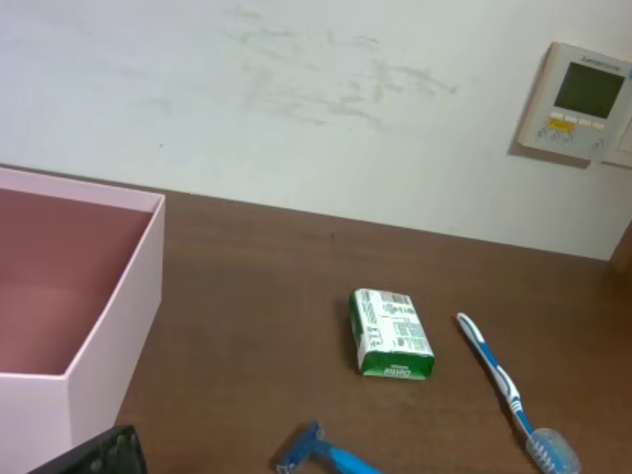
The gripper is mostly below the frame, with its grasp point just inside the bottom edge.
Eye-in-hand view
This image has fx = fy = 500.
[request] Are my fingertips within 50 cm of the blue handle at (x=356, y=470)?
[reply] Yes
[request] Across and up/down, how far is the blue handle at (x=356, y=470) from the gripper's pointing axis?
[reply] Left: 1.5 cm, then down: 15.3 cm
